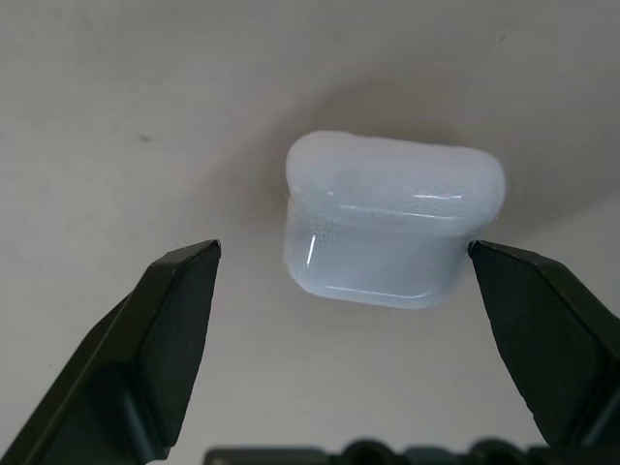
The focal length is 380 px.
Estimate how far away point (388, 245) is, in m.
0.096
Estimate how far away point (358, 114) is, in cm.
10.0
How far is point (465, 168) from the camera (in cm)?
8.6
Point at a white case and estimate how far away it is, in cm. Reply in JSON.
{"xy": [394, 219], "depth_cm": 8.8}
